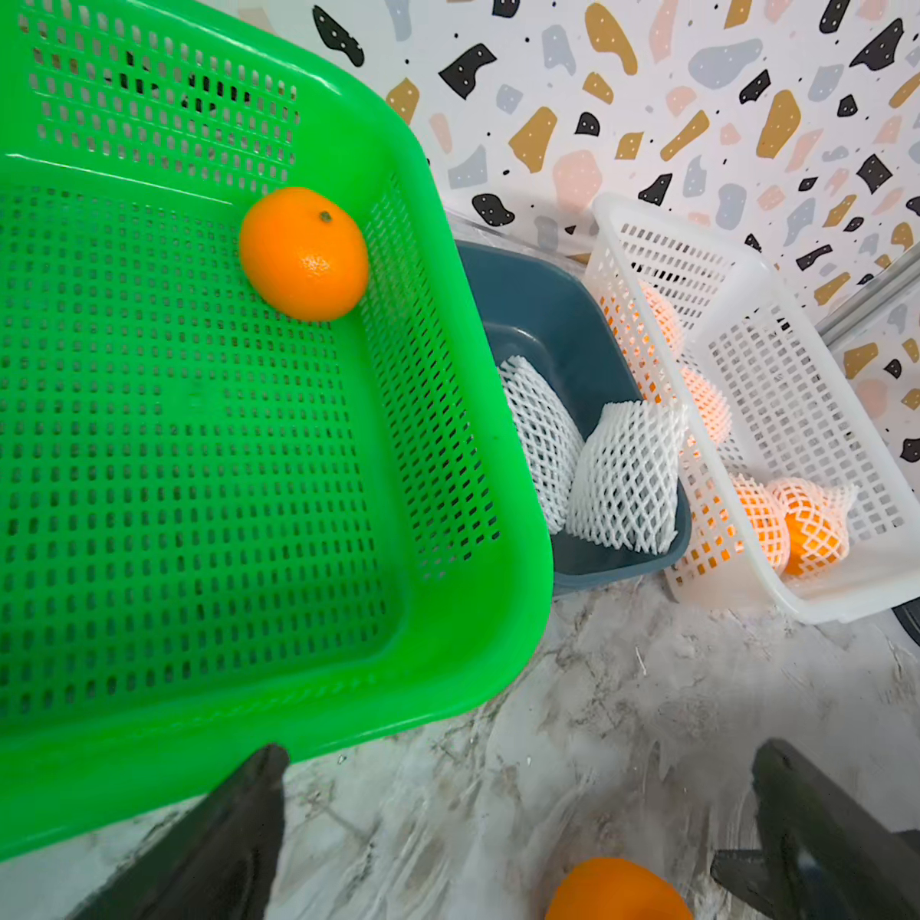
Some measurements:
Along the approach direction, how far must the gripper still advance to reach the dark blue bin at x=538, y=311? Approx. 37.1 centimetres.
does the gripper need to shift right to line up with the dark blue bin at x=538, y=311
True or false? True.
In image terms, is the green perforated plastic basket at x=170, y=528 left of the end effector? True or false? True.
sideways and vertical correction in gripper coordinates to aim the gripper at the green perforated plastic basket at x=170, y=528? Left by 16.6 centimetres, then down by 4.3 centimetres.
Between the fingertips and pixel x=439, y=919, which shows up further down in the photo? Pixel x=439, y=919.
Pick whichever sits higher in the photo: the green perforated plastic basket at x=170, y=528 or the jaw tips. The green perforated plastic basket at x=170, y=528.
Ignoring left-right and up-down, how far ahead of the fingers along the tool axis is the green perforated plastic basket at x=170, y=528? Approx. 14.8 centimetres.
